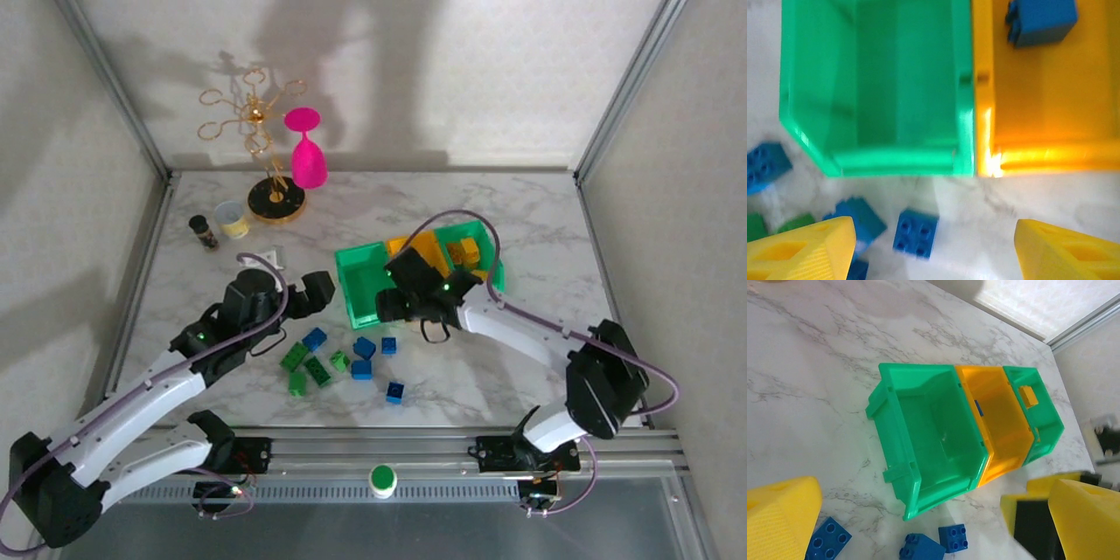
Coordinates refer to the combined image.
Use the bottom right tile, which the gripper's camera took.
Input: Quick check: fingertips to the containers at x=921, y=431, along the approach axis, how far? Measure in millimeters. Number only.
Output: 232
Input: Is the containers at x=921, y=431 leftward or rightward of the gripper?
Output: left
